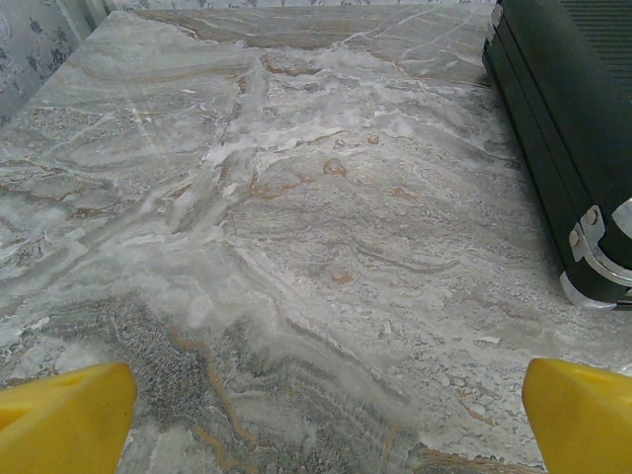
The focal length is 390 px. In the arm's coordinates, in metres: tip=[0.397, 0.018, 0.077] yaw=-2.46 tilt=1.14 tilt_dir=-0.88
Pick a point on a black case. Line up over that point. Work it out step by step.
Black case: pixel (556, 54)
Going straight down, the gripper lands at: (332, 441)
Gap right in the image ≈ 0.107 m
Gap up in the image ≈ 0.146 m
Image right, in the arm's axes = (cos(yaw), sin(yaw)) = (cos(-2.46), sin(-2.46)) = (-0.777, -0.630)
Image up, in the arm's axes = (-sin(yaw), cos(yaw)) = (0.630, -0.777)
Move = gap right · image right + gap up · image up = 0.107 · (-0.777, -0.630) + 0.146 · (0.630, -0.777) = (0.009, -0.181) m
Goal = tip + move = (0.397, 0.018) + (0.009, -0.181) = (0.406, -0.163) m
Length of the move = √(0.009² + (-0.181)²) = 0.181 m
Already lined up (within 0.02 m)? 0.181 ≥ 0.02, so no
